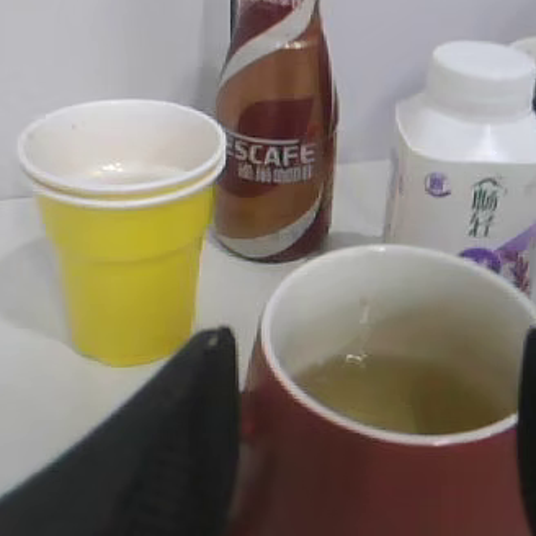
finger-to-yellow cup at (128, 247) gap (inches) ... 6.9
the red cup at (350, 504) distance from fingertips (inches) ... 2.9
